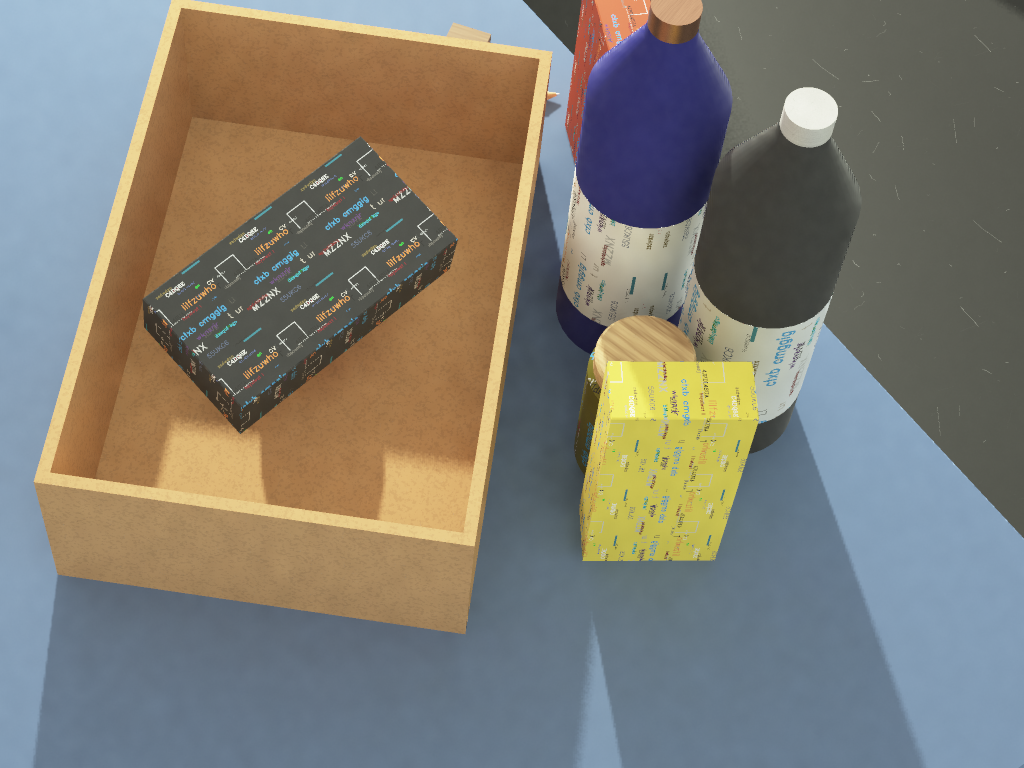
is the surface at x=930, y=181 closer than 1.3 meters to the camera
no

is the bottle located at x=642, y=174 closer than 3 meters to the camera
yes

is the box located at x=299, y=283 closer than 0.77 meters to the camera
no

